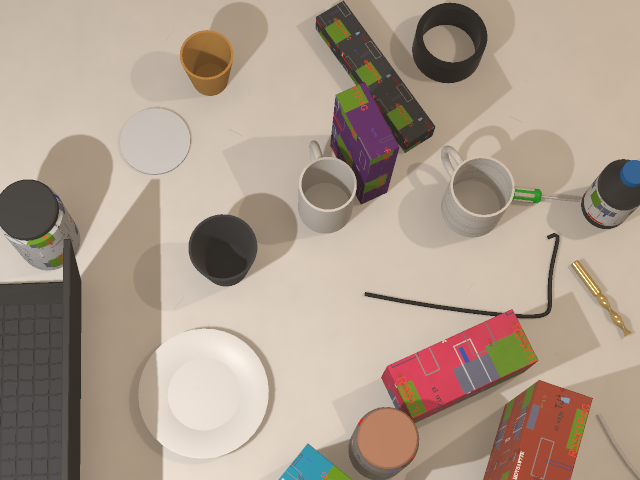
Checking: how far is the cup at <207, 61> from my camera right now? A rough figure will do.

approx. 1.6 m

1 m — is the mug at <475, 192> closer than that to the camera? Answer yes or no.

no

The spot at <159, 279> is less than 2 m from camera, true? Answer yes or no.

yes

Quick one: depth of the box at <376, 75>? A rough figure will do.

approx. 1.5 m

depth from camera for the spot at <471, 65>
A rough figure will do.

approx. 1.5 m

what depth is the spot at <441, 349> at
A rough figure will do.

approx. 1.4 m

